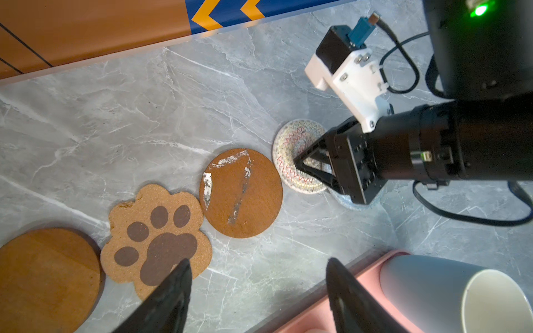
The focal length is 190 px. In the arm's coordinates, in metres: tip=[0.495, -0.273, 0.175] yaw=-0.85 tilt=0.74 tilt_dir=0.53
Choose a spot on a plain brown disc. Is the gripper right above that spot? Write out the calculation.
Plain brown disc: at (50, 272)
Where the gripper would land: (238, 238)
Gap right in the image ≈ -0.193 m
Gap up in the image ≈ -0.027 m
Image right, in the arm's axes = (cos(yaw), sin(yaw)) = (cos(-0.85), sin(-0.85)) = (0.660, -0.751)
Image up, in the arm's axes = (-sin(yaw), cos(yaw)) = (0.751, 0.660)
Move = gap right · image right + gap up · image up = -0.193 · (0.660, -0.751) + (-0.027) · (0.751, 0.660) = (-0.148, 0.127) m
New position = tip + move = (0.495, -0.273) + (-0.148, 0.127) = (0.347, -0.146) m
Length of the move = √((-0.148)² + 0.127²) = 0.195 m
Lined up (within 0.02 m)? 0.195 ≥ 0.02, so no
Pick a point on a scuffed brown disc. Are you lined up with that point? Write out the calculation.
Scuffed brown disc: at (241, 190)
Where the gripper would land: (238, 238)
Gap right in the image ≈ 0.003 m
Gap up in the image ≈ 0.056 m
Image right, in the arm's axes = (cos(yaw), sin(yaw)) = (cos(-0.85), sin(-0.85)) = (0.660, -0.751)
Image up, in the arm's axes = (-sin(yaw), cos(yaw)) = (0.751, 0.660)
Move = gap right · image right + gap up · image up = 0.003 · (0.660, -0.751) + 0.056 · (0.751, 0.660) = (0.044, 0.035) m
New position = tip + move = (0.495, -0.273) + (0.044, 0.035) = (0.539, -0.238) m
Length of the move = √(0.044² + 0.035²) = 0.056 m
Lined up (within 0.02 m)? 0.056 ≥ 0.02, so no
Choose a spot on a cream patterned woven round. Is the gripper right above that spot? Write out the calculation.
Cream patterned woven round: at (300, 132)
Where the gripper would land: (238, 238)
Gap right in the image ≈ 0.090 m
Gap up in the image ≈ 0.139 m
Image right, in the arm's axes = (cos(yaw), sin(yaw)) = (cos(-0.85), sin(-0.85)) = (0.660, -0.751)
Image up, in the arm's axes = (-sin(yaw), cos(yaw)) = (0.751, 0.660)
Move = gap right · image right + gap up · image up = 0.090 · (0.660, -0.751) + 0.139 · (0.751, 0.660) = (0.164, 0.024) m
New position = tip + move = (0.495, -0.273) + (0.164, 0.024) = (0.659, -0.249) m
Length of the move = √(0.164² + 0.024²) = 0.166 m
Lined up (within 0.02 m)? 0.166 ≥ 0.02, so no
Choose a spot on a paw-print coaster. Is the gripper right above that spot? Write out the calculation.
Paw-print coaster: at (158, 236)
Where the gripper would land: (238, 238)
Gap right in the image ≈ -0.094 m
Gap up in the image ≈ 0.004 m
Image right, in the arm's axes = (cos(yaw), sin(yaw)) = (cos(-0.85), sin(-0.85)) = (0.660, -0.751)
Image up, in the arm's axes = (-sin(yaw), cos(yaw)) = (0.751, 0.660)
Move = gap right · image right + gap up · image up = -0.094 · (0.660, -0.751) + 0.004 · (0.751, 0.660) = (-0.059, 0.073) m
New position = tip + move = (0.495, -0.273) + (-0.059, 0.073) = (0.436, -0.200) m
Length of the move = √((-0.059)² + 0.073²) = 0.094 m
Lined up (within 0.02 m)? 0.094 ≥ 0.02, so no
